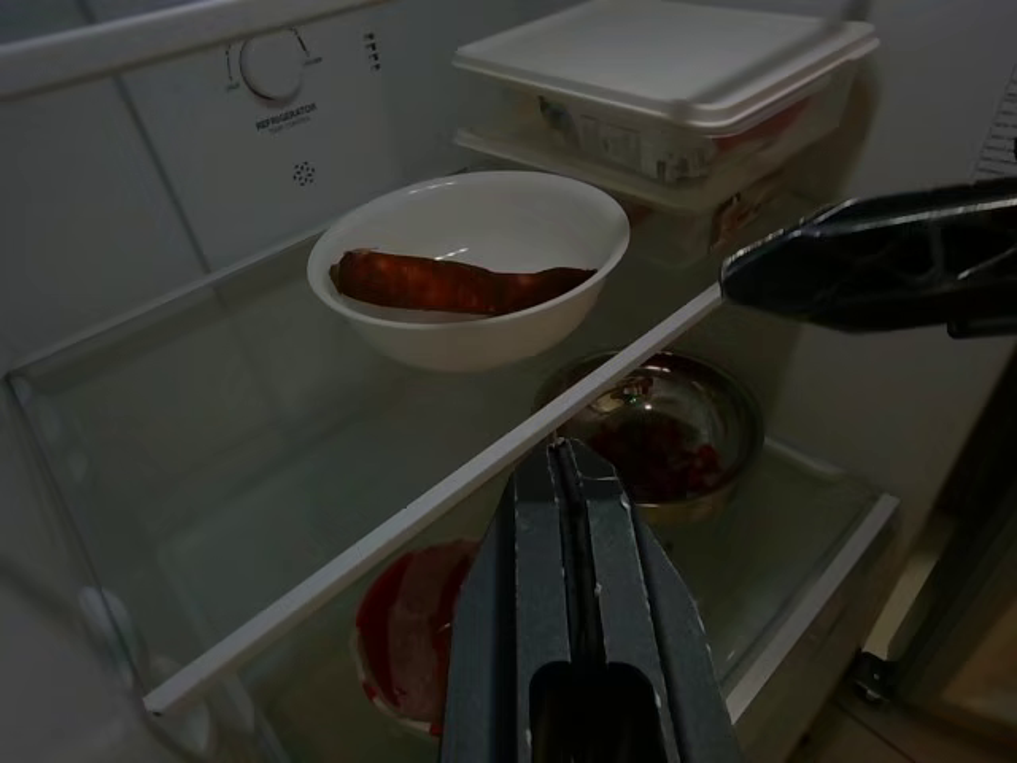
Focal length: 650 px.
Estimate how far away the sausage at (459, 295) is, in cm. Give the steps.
Real size ≈ 2.3 cm
Endpoints: (458, 312), (462, 264)
Apparent size = sqrt((462 - 458)^2 + (312 - 264)^2) = 48 px
Distance from the camera = focal length * real size / apparent size = 650 * 2.3 / 48 = 31.1 cm
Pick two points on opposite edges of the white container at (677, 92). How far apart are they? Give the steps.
Real size ≈ 19.3 cm
Endpoints: (465, 69), (841, 111)
Apparent size = sqrt((841 - 465)^2 + (111 - 69)^2) = 378 px
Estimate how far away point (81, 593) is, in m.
0.208
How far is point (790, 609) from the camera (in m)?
0.403
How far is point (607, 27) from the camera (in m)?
0.354
